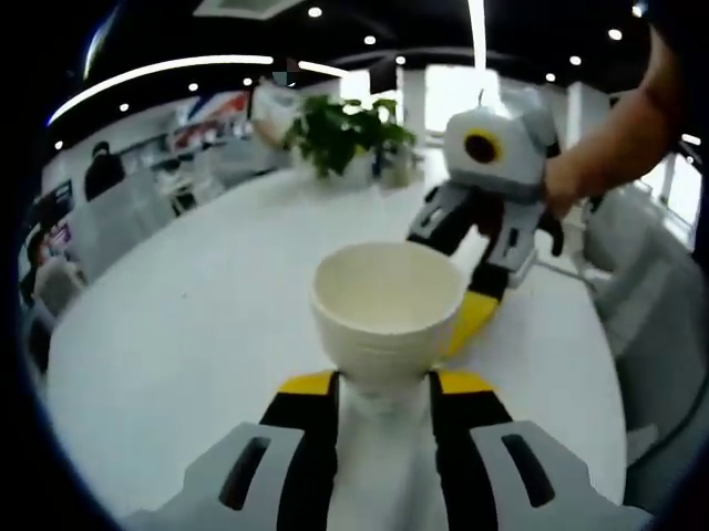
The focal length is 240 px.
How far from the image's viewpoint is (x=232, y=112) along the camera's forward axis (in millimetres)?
3514

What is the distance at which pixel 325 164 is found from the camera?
23.84 inches

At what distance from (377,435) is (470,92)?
548.3cm

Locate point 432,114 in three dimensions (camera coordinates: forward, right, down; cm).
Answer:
(416.9, 117.8, -338.5)

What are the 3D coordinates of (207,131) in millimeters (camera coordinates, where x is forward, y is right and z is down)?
(3262, -3524, -2914)

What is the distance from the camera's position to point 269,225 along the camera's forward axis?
480 millimetres

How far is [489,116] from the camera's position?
11.9 centimetres

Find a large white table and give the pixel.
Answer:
(166, 321)

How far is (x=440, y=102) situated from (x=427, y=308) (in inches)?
213.29

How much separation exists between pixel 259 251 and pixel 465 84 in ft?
17.57

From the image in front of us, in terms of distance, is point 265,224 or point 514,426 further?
point 265,224

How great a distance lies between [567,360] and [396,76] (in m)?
2.05

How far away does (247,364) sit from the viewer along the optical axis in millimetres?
198

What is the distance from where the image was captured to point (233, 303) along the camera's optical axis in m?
0.27

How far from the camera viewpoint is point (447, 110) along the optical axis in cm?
399.0

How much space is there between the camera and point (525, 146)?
0.12 meters

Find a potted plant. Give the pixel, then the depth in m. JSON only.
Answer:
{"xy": [338, 133], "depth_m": 0.524}

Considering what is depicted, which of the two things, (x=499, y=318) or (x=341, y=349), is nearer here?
(x=341, y=349)

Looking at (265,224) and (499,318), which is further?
(265,224)
